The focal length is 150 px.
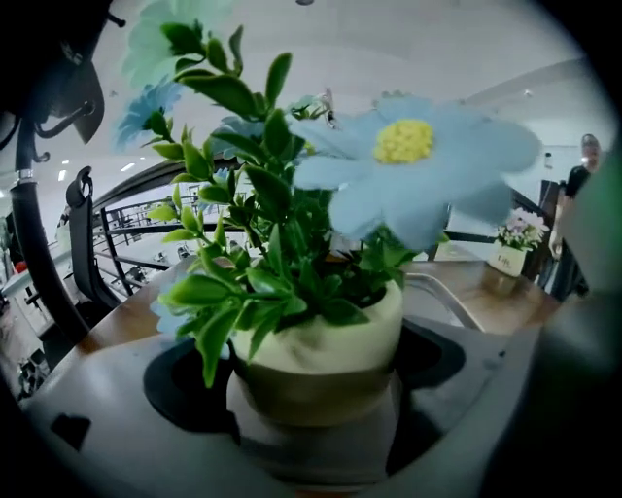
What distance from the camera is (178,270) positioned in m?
0.232

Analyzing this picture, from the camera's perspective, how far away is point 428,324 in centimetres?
12.3
